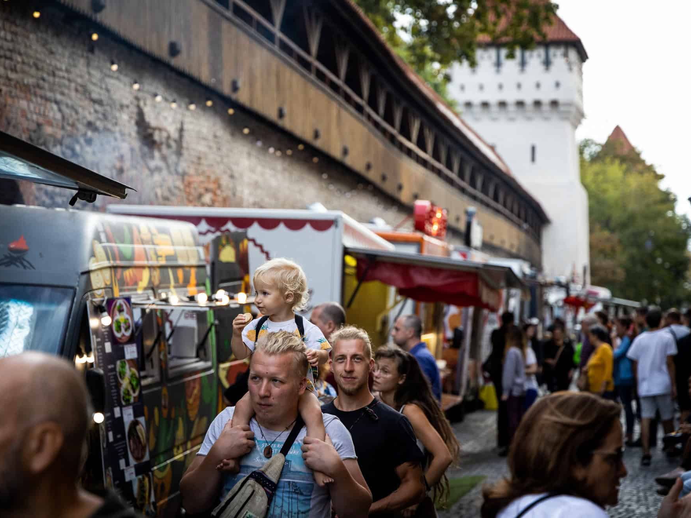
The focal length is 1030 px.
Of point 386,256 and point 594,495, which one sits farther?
point 386,256

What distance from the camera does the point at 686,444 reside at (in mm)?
7310

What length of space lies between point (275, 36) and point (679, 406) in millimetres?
10684

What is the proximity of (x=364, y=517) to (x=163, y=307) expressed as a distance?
359cm

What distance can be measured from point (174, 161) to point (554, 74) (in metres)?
58.8

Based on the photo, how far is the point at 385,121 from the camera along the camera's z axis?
105 feet

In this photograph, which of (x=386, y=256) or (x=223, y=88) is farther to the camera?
(x=223, y=88)

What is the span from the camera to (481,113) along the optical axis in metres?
73.1

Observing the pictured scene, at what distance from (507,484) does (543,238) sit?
7477 centimetres

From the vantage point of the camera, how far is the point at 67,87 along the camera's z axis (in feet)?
42.3

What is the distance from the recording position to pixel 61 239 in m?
6.53

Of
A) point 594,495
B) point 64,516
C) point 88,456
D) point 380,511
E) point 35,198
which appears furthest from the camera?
point 35,198

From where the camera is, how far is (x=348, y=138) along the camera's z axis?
2480cm

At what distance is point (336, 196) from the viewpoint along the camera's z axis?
84.7 ft

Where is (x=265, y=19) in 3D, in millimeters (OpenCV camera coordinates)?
(-1679, -5054, 21799)

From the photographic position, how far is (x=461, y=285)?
13.6 meters

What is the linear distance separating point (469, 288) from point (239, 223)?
3.32 metres

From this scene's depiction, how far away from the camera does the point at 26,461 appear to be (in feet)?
6.65

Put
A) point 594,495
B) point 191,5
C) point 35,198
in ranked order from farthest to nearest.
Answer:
point 191,5 > point 35,198 > point 594,495

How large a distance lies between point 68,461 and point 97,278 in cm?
470

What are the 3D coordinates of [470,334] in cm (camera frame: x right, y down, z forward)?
(234, 142, 1938)

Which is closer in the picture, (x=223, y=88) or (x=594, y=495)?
(x=594, y=495)

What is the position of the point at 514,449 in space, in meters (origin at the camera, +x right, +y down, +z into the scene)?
(0.49, 0.55, 2.99)
